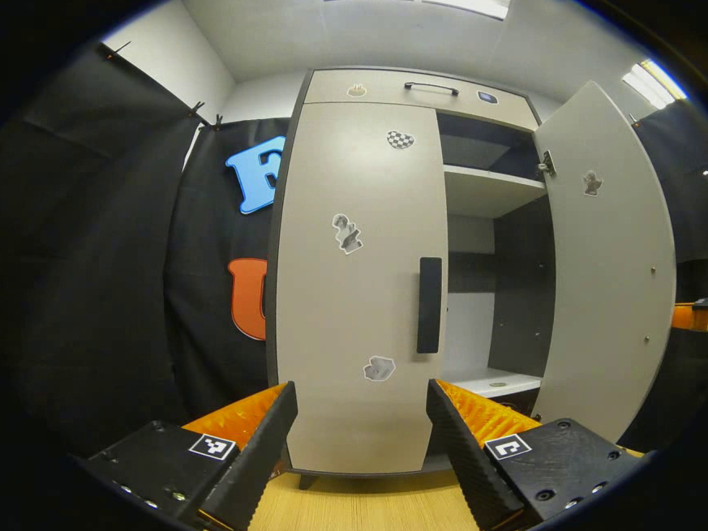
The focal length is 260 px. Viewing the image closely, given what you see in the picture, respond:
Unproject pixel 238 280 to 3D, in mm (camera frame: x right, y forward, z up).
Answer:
(-361, 749, -52)

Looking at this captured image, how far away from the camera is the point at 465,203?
1.709 feet

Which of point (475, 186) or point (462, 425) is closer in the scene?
point (462, 425)

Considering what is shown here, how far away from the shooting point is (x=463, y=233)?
621 millimetres

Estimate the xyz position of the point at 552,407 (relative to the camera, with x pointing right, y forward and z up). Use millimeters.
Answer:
(356, 296, -292)

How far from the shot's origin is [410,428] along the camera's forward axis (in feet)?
1.07

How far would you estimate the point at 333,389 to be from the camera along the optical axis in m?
0.33

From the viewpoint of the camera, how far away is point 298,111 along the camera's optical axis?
376 millimetres

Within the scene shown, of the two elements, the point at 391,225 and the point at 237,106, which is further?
the point at 237,106

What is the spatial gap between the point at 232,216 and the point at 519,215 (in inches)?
33.14

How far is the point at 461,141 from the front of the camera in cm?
48.2

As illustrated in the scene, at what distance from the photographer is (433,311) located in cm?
31.2

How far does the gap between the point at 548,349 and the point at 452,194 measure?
1.323ft

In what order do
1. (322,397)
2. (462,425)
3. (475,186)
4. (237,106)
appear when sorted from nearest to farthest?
(462,425) < (322,397) < (475,186) < (237,106)

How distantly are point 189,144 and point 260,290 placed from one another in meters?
0.69

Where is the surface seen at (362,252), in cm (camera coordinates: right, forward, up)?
(1.1, 35.0, 2.0)

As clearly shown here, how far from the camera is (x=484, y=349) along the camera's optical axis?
604mm

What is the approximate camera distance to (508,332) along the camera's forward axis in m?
0.53

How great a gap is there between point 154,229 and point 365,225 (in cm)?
70.8

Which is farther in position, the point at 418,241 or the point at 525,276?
the point at 525,276

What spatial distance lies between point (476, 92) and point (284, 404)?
0.65 metres

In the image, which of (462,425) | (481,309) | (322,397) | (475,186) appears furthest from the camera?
(481,309)

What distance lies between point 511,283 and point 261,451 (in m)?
0.62
